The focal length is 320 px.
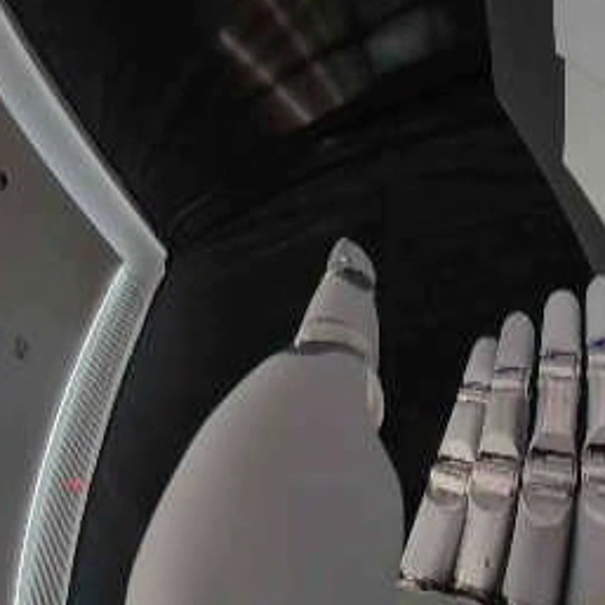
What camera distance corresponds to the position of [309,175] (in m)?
1.550

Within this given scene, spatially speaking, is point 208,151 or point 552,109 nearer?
point 552,109

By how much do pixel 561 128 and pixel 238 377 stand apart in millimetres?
995

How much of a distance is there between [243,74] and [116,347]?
113.9cm

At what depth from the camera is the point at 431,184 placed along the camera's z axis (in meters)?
1.117

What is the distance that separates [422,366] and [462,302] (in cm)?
18.9

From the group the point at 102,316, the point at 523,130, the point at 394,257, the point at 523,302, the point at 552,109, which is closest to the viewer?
the point at 552,109

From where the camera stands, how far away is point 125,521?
100.7 cm

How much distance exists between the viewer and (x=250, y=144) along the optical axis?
150.6cm

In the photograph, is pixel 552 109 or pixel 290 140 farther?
pixel 290 140

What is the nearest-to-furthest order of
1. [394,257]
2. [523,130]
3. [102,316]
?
[523,130] < [394,257] < [102,316]

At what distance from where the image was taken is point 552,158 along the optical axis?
33.7cm

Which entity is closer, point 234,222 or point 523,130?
point 523,130

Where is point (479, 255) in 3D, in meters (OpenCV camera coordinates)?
(0.502, -0.132, 0.839)

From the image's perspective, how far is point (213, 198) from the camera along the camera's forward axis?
1.711 meters

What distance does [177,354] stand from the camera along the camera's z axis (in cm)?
133.3

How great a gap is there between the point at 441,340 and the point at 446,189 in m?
0.541

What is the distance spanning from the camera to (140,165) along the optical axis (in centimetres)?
156.0

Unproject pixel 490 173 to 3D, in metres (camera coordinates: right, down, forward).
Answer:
(0.652, -0.418, 1.017)

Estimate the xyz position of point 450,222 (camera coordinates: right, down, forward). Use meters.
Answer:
(0.466, -0.228, 0.964)

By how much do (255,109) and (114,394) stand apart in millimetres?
1221

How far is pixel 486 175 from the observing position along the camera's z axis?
1018 mm

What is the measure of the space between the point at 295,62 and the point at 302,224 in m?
0.551
